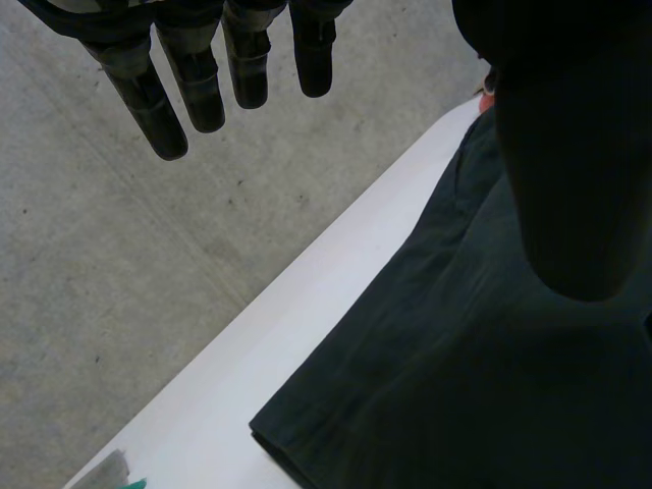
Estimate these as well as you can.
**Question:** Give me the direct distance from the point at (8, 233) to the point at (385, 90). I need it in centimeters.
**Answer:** 72.2

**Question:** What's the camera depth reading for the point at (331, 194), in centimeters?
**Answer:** 78.2

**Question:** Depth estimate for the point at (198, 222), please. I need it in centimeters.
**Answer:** 65.6

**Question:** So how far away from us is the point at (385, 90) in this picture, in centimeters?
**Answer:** 86.3

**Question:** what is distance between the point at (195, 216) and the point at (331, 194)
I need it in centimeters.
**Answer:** 26.4

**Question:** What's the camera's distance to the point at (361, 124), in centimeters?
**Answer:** 82.6

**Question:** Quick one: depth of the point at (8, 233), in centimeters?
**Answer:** 53.3

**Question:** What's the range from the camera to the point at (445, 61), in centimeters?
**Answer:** 95.9

